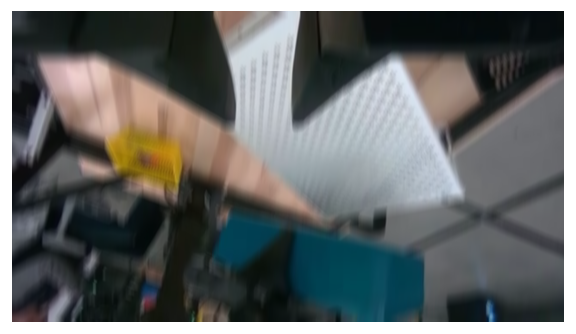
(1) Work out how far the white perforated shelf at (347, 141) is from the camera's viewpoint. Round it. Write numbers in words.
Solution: one foot
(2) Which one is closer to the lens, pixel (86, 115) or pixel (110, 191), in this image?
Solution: pixel (86, 115)
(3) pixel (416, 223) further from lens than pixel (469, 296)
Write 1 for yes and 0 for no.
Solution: 0
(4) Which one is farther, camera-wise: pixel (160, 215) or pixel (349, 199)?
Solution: pixel (160, 215)
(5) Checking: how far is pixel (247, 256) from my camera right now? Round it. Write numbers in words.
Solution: one foot
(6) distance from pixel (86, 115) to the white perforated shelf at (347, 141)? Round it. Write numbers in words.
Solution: two feet
